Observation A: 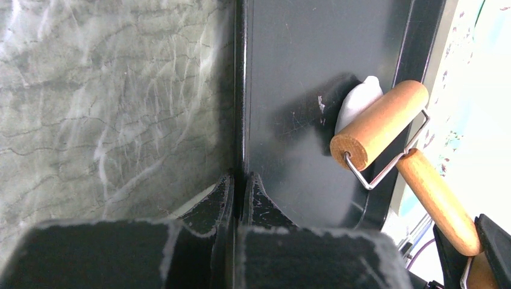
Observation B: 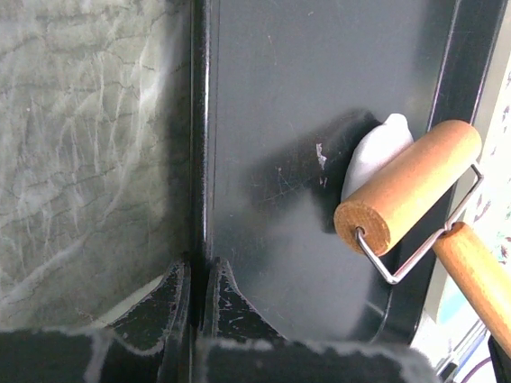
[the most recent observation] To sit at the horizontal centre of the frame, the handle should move left.
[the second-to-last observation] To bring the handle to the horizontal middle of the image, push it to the left.
